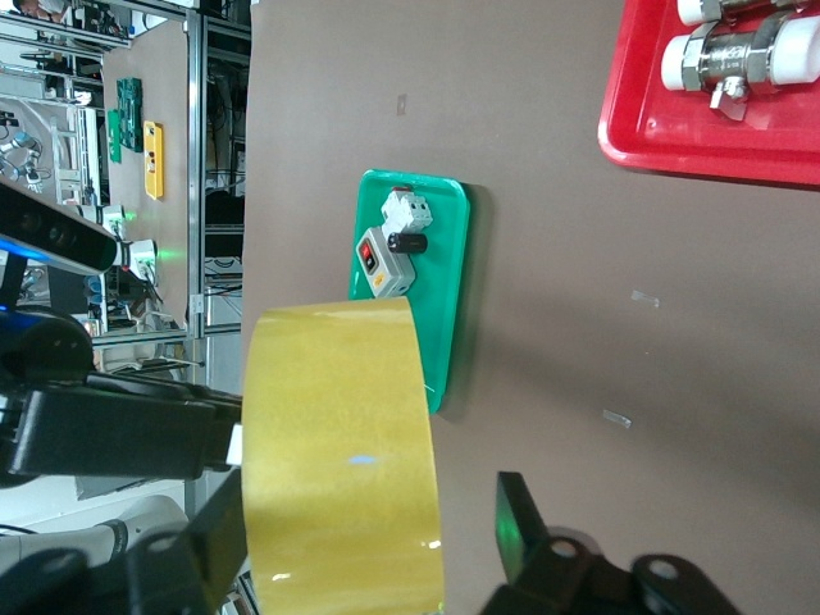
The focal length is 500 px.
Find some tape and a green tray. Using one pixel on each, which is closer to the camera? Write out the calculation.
Tape: at (340, 493), depth ≈ 12.4 cm
Green tray: at (433, 291), depth ≈ 72.6 cm
Depths: 12.4 < 72.6
Closer to the camera: tape
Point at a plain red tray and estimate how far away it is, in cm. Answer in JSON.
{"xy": [654, 128], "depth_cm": 45.1}
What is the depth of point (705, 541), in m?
0.446
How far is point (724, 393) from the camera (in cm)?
42.6
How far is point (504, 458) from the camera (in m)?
0.641
